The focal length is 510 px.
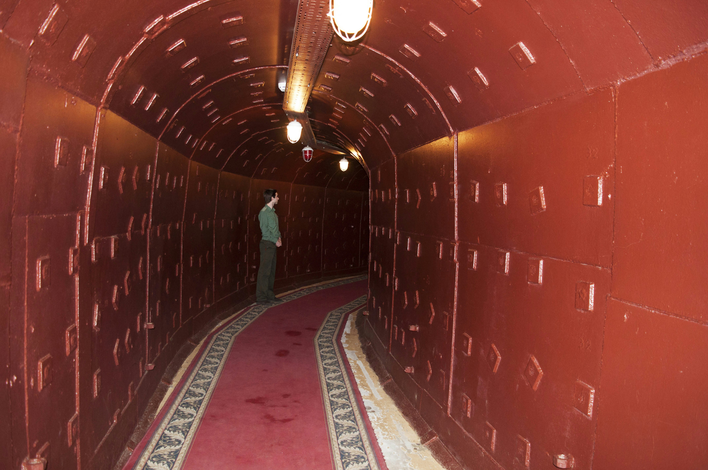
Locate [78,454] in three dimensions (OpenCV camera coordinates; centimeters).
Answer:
(-161, 128, 295)

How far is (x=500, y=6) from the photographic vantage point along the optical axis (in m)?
2.53

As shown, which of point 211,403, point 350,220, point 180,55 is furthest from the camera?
point 350,220

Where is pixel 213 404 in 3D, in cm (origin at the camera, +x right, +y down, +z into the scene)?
(-139, 168, 500)

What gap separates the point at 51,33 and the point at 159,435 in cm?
333

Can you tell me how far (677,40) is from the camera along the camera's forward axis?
1.78 metres

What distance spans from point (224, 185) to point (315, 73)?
430cm

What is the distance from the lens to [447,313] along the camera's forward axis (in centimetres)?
421

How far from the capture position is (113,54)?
2.92 m

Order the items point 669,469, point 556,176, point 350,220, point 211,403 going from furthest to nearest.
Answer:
1. point 350,220
2. point 211,403
3. point 556,176
4. point 669,469

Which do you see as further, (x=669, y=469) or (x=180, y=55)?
(x=180, y=55)

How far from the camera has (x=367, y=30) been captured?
3.78 meters

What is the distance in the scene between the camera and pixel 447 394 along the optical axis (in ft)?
13.5

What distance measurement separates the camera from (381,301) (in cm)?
683

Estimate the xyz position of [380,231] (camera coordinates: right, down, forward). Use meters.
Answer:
(0.37, -0.05, 7.15)

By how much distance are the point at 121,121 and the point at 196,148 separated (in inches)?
112

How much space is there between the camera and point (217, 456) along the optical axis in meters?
3.95

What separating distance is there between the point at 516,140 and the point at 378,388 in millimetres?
3634

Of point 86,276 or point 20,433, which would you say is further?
point 86,276

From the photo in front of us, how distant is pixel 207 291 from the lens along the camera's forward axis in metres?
7.95

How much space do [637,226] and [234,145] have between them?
6.91m

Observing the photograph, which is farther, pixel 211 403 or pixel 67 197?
pixel 211 403

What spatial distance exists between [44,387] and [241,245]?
748 centimetres
